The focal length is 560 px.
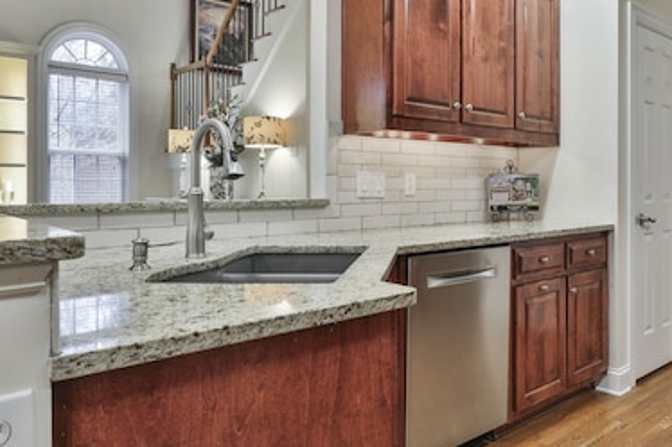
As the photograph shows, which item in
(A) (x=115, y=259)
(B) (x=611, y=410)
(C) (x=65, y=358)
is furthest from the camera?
(B) (x=611, y=410)

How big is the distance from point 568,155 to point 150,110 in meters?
3.91

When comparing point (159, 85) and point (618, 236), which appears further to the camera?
point (159, 85)

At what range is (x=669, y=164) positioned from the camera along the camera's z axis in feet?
10.6

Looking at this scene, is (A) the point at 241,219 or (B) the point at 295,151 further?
(B) the point at 295,151

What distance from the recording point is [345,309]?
1.02 meters

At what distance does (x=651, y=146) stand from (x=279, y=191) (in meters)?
2.20

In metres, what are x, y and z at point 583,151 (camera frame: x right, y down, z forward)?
(1.42, -0.41, 3.04)

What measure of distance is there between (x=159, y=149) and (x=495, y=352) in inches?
162

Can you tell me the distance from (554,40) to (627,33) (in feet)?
1.33

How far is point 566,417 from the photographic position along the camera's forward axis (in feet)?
8.77

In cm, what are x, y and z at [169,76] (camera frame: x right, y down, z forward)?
(-153, -140, 553)

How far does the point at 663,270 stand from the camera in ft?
10.6

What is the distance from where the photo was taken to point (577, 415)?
8.81ft

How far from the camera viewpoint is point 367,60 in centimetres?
245

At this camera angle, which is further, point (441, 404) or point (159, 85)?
point (159, 85)

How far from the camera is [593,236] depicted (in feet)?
9.23

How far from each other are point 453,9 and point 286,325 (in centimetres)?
210

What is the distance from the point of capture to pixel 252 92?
3434 millimetres

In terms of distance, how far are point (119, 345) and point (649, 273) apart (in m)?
3.13

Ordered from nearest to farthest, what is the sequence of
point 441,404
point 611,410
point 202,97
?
point 441,404
point 611,410
point 202,97

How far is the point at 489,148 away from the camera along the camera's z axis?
10.9 ft

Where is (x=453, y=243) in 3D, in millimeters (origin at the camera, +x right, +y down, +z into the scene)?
(472, 77, 2193)
